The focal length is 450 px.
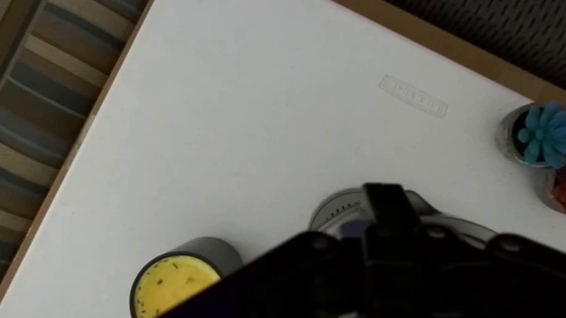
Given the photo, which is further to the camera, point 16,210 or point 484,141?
point 16,210

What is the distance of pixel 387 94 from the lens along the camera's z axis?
0.48 m

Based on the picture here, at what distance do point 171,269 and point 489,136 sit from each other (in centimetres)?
34.8

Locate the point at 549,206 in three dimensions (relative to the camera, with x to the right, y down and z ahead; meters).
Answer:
(0.272, 0.048, 0.444)

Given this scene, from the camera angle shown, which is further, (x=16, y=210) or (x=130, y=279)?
(x=16, y=210)

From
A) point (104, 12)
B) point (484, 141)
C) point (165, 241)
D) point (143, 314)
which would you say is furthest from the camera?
point (104, 12)

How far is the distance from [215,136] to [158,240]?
13.1 cm

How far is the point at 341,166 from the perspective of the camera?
18.97 inches

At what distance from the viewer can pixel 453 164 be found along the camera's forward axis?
472 millimetres

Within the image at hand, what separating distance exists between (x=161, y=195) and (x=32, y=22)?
47.5 cm

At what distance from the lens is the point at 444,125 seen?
47.2 cm

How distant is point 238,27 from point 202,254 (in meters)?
0.24

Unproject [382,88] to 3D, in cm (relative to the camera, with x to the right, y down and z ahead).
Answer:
(10.7, -7.5, 47.7)

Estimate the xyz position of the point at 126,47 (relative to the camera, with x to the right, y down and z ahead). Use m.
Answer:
(-0.178, -0.128, 0.525)

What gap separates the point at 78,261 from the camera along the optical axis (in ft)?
1.67

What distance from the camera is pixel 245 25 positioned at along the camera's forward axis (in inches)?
19.38

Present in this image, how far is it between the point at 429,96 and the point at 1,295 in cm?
53.0

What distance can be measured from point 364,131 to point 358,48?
3.53 inches

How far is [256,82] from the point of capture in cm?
49.0

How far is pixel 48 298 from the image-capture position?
1.676ft

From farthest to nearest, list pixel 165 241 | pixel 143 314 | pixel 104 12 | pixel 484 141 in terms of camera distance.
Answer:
pixel 104 12, pixel 165 241, pixel 484 141, pixel 143 314

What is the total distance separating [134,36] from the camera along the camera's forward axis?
1.667 ft

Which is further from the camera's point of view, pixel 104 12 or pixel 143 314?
pixel 104 12
